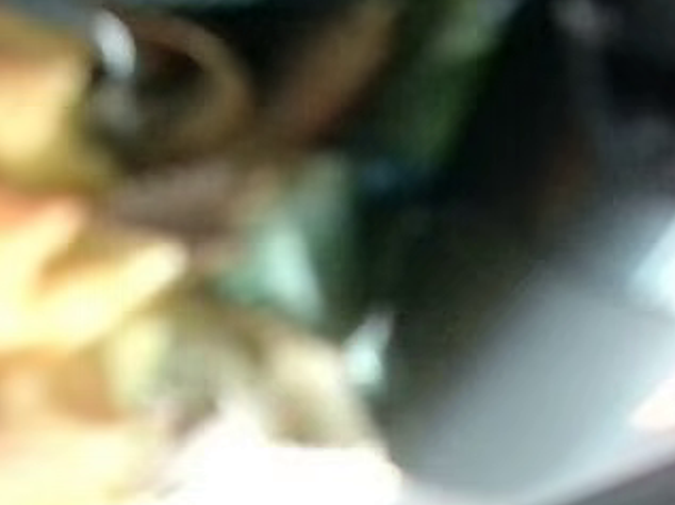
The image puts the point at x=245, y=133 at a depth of 7 centimetres.
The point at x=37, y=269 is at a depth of 7 centimetres.
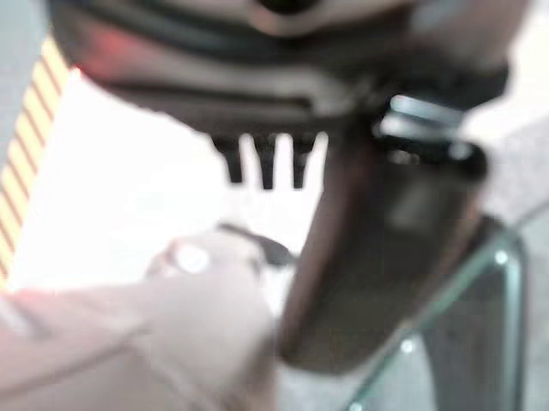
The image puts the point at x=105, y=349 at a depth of 8 centimetres.
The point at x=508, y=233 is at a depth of 23 centimetres.
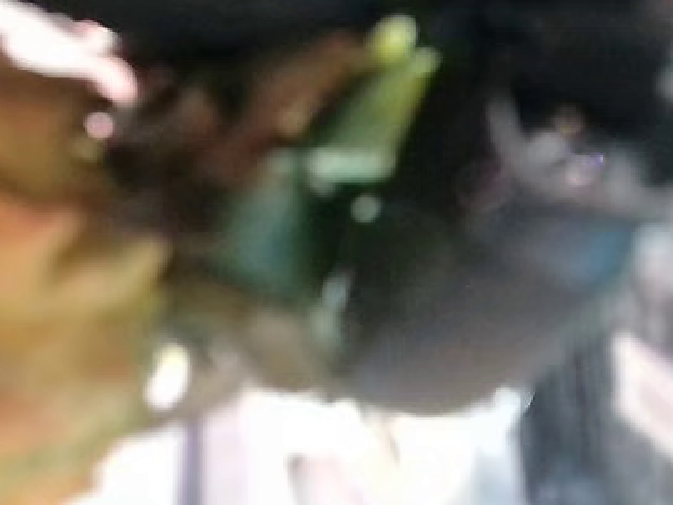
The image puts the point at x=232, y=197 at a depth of 7 centimetres.
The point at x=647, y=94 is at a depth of 4 centimetres.
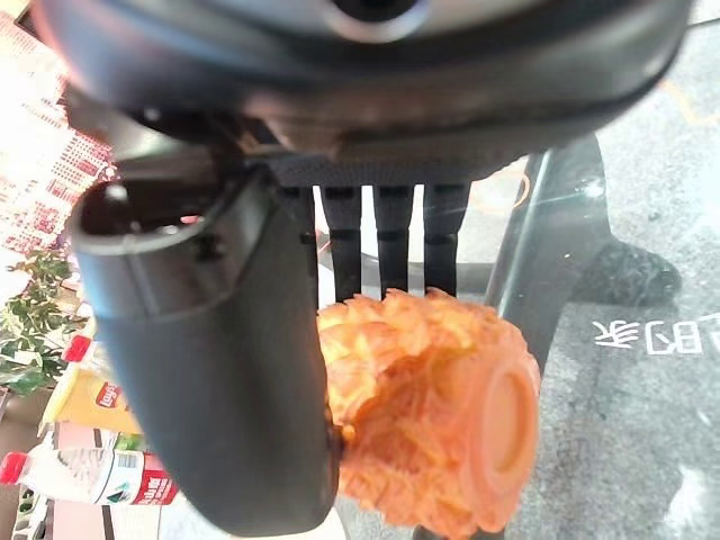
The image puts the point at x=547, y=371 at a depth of 22 centimetres.
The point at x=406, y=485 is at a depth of 9 centimetres.
